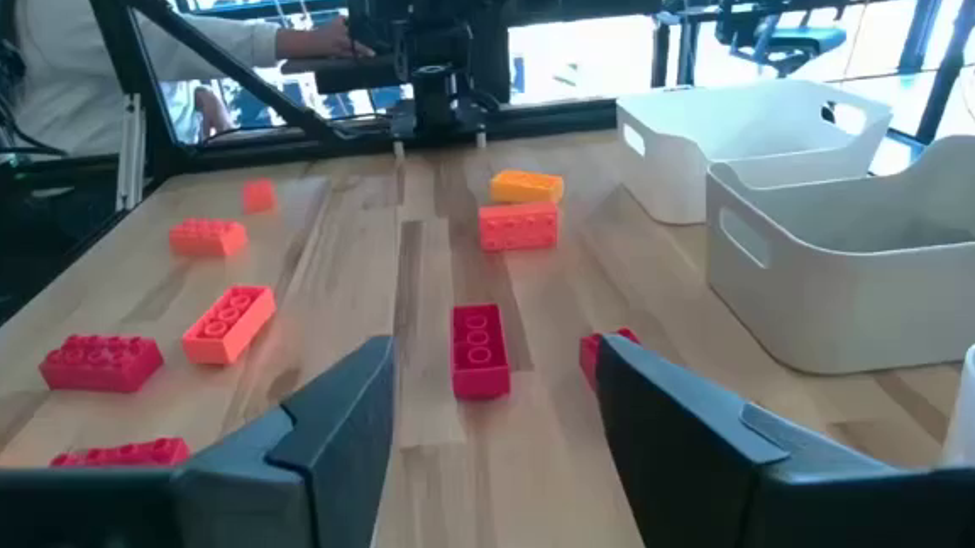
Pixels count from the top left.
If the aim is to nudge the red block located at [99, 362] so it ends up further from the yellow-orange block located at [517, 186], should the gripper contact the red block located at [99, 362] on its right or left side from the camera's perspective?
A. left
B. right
B
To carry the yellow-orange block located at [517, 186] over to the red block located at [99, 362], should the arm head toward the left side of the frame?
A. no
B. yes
B
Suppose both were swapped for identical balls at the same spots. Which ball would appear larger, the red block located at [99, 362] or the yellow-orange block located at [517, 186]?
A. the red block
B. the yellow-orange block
A
